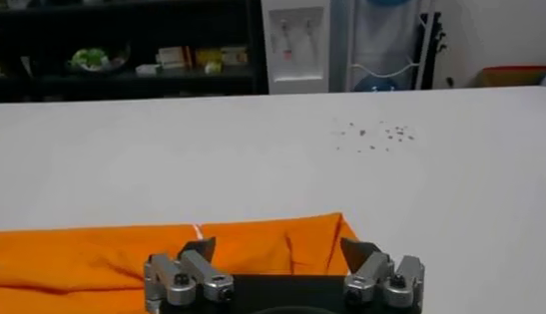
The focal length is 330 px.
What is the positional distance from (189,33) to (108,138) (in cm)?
154.3

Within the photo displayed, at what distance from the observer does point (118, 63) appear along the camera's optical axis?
1.893 meters

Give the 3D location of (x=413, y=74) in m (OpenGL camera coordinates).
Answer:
(0.680, 0.400, -1.632)

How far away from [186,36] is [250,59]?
1.427ft

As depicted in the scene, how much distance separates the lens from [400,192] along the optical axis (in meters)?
0.400

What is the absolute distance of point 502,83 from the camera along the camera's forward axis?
177.9 centimetres

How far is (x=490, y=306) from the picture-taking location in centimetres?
27.6

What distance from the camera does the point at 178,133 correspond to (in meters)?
0.568

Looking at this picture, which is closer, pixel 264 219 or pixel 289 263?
pixel 289 263

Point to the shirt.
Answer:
[141,270]

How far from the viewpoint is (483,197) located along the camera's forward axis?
0.383 metres

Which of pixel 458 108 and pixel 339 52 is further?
pixel 339 52

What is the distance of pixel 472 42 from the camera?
70.05 inches

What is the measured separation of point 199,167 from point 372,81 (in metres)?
1.415

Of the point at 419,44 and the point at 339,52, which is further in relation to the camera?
the point at 339,52

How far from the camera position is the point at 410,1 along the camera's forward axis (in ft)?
5.585

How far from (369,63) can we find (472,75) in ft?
1.860

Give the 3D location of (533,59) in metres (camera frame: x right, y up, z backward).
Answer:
(1.365, 0.511, -1.784)
